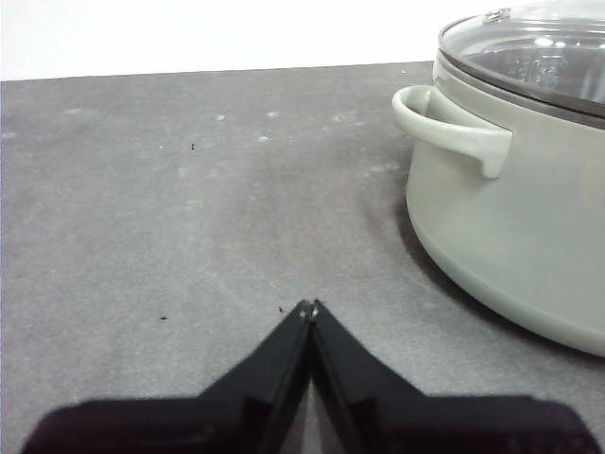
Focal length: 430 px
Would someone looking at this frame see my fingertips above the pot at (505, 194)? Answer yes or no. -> No
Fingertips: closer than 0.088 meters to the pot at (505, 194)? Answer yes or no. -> No
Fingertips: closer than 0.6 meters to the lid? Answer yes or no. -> Yes
